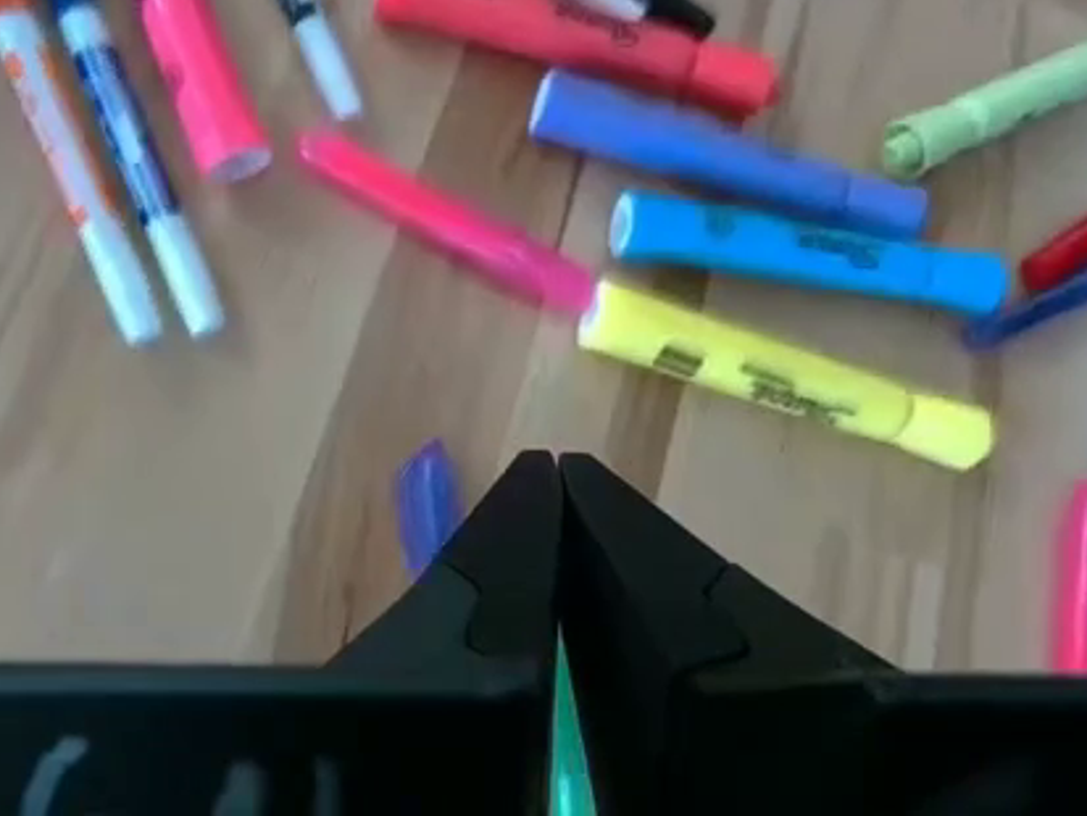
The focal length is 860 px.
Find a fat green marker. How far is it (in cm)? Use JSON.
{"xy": [938, 132], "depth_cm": 25.8}
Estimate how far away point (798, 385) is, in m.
0.23
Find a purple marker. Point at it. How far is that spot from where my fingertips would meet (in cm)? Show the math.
Where the fingertips would meet: at (569, 500), depth ≈ 11.0 cm
Purple marker: at (593, 117), depth ≈ 23.5 cm
Forward = object depth - fingertip depth = 23.5 - 11.0 = 12.5 cm
Right of the fingertips ≈ 1.8 cm
Down from the fingertips ≈ -8.4 cm
Straight-line distance = √(forward² + right² + down²) = √(12.5² + 1.8² + (-8.4)²) = 15.2 cm
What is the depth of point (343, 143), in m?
0.23
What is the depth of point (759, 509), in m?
0.23
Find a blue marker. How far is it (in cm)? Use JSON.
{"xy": [125, 130], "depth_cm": 21.1}
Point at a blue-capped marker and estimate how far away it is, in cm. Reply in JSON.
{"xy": [680, 232], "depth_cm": 23.1}
